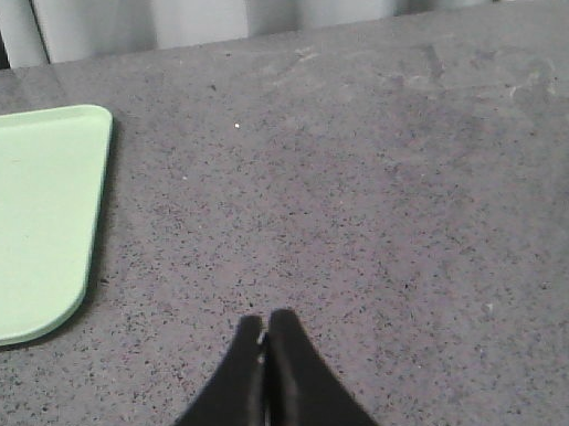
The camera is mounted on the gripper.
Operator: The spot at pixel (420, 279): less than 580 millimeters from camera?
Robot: Yes
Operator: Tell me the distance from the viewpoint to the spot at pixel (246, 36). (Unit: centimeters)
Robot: 64.0 centimeters from the camera.
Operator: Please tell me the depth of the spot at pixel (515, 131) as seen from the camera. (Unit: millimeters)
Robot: 446 millimeters from the camera.
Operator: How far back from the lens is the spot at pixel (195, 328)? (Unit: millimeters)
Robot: I'd estimate 316 millimeters.
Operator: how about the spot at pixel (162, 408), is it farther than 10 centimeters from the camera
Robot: Yes
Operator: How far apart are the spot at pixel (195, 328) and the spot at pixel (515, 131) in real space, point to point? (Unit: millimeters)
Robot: That's roughly 301 millimeters.
